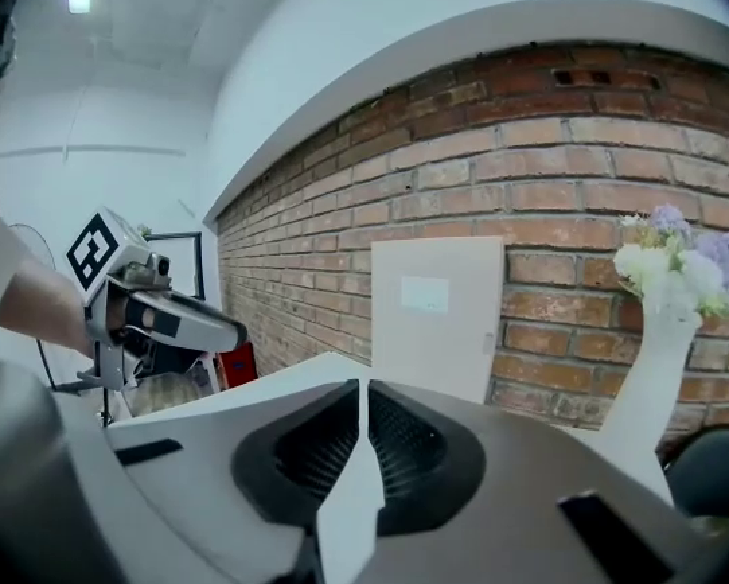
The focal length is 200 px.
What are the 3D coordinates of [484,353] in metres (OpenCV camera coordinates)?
(0.191, 0.098, 0.291)

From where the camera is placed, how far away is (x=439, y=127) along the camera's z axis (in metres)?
0.34

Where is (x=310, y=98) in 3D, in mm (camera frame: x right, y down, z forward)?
(-135, -478, 376)

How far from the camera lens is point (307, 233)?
2.217ft

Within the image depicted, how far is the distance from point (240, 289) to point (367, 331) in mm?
1151

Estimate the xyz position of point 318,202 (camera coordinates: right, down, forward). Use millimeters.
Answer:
(-152, -292, 621)

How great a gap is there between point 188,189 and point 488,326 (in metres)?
2.53

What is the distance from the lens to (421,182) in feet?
1.28

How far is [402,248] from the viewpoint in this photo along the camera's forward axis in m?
0.36

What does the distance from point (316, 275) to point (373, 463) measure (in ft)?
1.77

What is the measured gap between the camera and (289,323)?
0.82 metres

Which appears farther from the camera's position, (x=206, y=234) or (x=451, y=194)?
(x=206, y=234)

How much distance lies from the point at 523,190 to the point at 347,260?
0.44 metres

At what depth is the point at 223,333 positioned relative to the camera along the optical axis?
0.15m

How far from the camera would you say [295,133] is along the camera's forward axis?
0.54 meters

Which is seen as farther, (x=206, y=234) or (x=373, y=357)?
(x=206, y=234)

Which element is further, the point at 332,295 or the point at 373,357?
the point at 332,295

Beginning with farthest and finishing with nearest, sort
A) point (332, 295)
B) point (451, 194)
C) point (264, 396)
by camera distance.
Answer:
point (332, 295), point (264, 396), point (451, 194)

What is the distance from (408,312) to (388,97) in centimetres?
54.1

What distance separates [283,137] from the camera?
1.785ft

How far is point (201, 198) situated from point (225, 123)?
0.91 m

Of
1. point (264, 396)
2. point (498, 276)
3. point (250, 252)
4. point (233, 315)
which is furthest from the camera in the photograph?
point (233, 315)

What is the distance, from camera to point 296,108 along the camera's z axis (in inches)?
16.25
